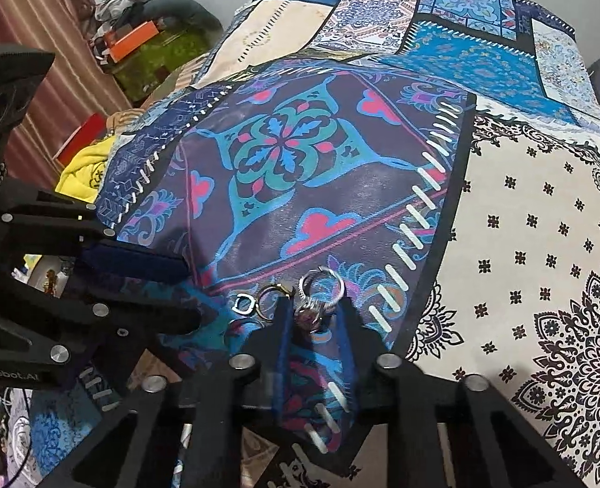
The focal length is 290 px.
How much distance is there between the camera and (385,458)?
0.08 metres

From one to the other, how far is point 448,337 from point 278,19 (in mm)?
604

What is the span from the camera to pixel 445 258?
0.12m

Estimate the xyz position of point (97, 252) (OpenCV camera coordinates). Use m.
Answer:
(-0.102, 0.005, 0.119)

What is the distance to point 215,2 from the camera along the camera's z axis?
44.26 inches

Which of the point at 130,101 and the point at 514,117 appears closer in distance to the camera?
the point at 514,117

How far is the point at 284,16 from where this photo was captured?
44.2 cm

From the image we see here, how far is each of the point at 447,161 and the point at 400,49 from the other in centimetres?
35.2

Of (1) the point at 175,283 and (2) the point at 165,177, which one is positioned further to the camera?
(2) the point at 165,177

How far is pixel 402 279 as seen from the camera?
123 millimetres

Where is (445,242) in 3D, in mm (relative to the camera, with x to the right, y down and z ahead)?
(67, 0, 120)

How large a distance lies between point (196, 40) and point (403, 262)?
5.962ft

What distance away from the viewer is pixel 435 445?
47 mm

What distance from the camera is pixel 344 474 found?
8.2cm

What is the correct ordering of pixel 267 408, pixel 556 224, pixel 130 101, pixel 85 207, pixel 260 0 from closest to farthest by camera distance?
pixel 267 408, pixel 556 224, pixel 85 207, pixel 260 0, pixel 130 101

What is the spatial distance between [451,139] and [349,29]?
1.339 ft

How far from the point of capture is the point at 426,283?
0.12 metres

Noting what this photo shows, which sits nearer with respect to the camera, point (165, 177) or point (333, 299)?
point (333, 299)

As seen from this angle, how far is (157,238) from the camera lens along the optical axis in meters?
0.17

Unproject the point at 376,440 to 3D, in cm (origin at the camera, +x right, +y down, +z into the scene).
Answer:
(2.9, 7.6, 8.9)

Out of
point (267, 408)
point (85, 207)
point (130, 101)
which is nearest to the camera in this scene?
point (267, 408)

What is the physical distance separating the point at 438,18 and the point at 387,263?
0.50 metres
